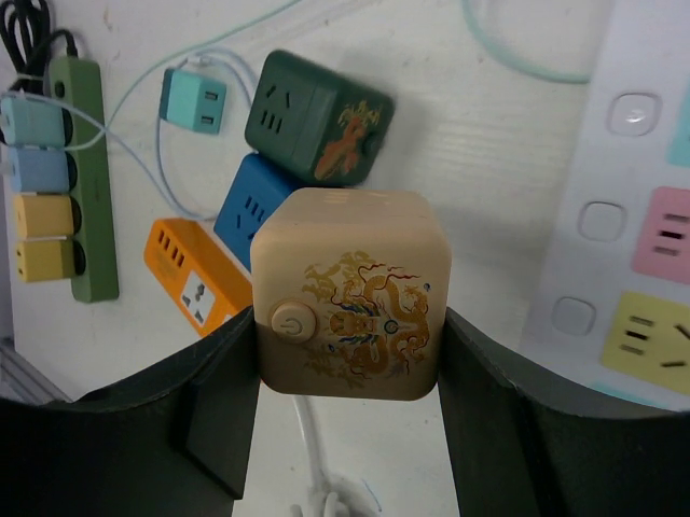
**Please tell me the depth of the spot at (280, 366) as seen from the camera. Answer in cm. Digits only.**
12.4

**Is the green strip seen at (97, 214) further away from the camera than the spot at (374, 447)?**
Yes.

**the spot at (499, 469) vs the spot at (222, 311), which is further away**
spot at (222, 311)

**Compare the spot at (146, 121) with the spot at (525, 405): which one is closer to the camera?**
spot at (525, 405)

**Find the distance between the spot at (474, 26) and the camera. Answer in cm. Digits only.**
21.8

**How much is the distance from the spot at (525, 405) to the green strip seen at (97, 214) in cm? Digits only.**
47.3

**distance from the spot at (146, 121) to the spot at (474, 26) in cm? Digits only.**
30.8

